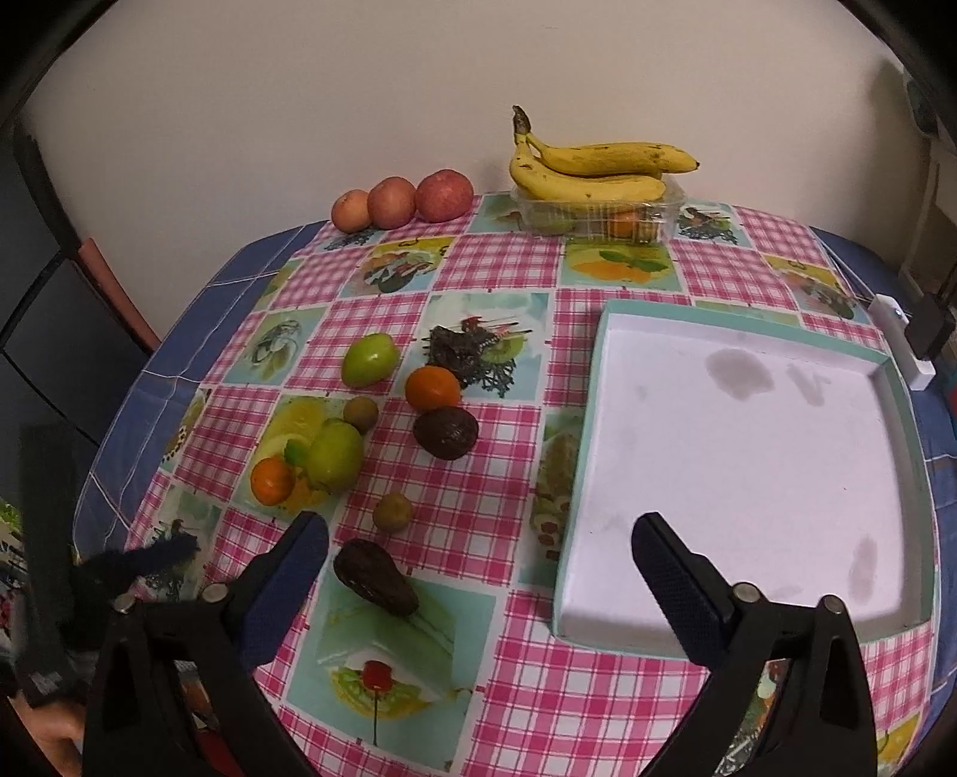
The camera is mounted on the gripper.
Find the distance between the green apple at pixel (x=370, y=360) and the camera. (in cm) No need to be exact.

Around 27 centimetres.

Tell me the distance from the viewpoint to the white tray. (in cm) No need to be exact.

It's 19 centimetres away.

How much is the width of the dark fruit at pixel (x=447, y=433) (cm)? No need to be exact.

Close to 3 centimetres.

